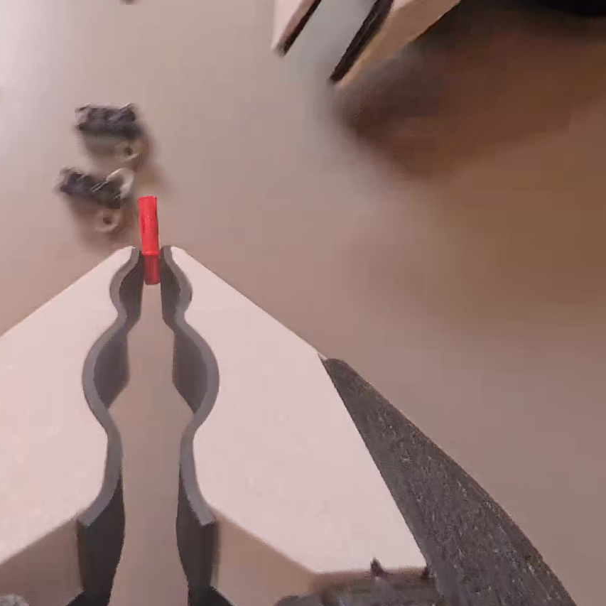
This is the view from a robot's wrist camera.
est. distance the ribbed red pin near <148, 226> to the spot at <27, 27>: 5 in
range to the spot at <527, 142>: 10 in
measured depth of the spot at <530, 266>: 9 in
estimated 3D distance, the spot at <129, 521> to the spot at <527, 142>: 8 in
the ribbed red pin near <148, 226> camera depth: 6 in
